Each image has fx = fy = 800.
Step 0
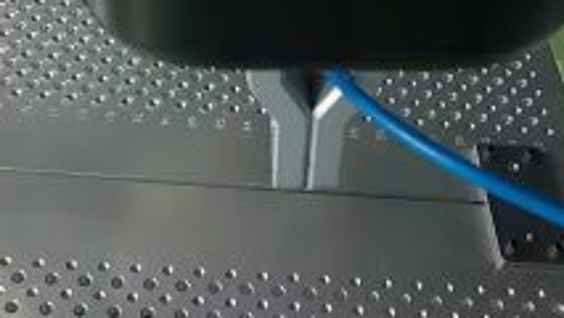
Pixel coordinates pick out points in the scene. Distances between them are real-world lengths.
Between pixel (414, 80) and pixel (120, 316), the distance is 299 mm.
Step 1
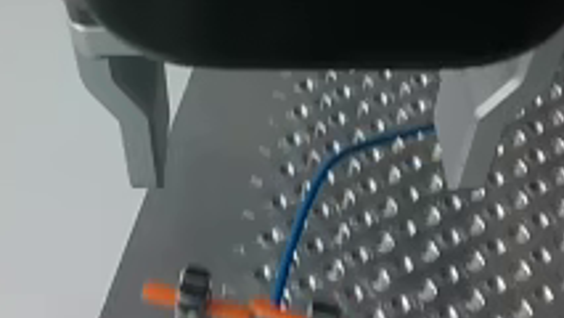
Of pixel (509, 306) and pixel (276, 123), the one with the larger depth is pixel (276, 123).
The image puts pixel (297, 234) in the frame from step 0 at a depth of 535 mm.
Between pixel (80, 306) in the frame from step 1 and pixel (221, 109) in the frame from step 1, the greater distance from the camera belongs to pixel (221, 109) in the frame from step 1.
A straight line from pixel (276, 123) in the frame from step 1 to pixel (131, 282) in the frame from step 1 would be 115 mm long.
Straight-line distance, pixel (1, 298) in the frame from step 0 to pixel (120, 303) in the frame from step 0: 70 mm.
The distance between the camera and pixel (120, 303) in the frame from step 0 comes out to 486 mm.
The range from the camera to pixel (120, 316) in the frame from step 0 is 481 mm.
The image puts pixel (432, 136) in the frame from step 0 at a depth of 603 mm.
